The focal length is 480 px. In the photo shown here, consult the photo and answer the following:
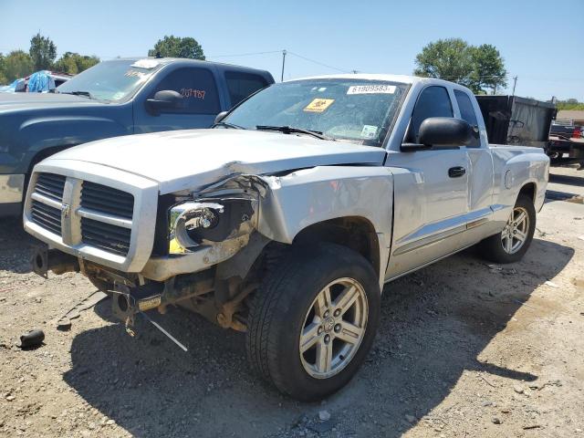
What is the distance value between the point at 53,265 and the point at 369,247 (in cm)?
182

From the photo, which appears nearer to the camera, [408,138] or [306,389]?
[306,389]

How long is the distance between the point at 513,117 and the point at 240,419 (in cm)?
1017

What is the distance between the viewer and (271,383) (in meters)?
2.49

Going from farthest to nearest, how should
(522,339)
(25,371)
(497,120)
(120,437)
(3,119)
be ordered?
(497,120), (3,119), (522,339), (25,371), (120,437)

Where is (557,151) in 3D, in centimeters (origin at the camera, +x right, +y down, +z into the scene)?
(754, -193, 1362)

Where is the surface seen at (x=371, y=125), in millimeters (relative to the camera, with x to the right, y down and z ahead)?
(536, -628, 3230)

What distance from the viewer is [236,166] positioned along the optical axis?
2.30 meters

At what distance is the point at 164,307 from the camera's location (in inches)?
92.4

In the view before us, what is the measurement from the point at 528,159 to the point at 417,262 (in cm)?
232

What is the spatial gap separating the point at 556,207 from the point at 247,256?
864 cm

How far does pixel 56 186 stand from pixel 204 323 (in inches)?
55.6

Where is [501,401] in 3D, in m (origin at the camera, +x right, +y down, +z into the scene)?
(1.21, 1.06, 2.78)

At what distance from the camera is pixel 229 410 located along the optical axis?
256cm

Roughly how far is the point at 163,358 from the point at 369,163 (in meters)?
1.75

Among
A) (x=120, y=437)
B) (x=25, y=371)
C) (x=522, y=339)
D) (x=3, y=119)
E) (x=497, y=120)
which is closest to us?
(x=120, y=437)

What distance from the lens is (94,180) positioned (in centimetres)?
231

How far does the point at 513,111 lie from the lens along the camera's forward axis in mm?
10500

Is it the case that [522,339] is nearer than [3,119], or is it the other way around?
[522,339]

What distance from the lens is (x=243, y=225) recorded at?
7.41ft

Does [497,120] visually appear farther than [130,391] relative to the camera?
Yes

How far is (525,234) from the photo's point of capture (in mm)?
5512

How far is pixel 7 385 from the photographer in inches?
104
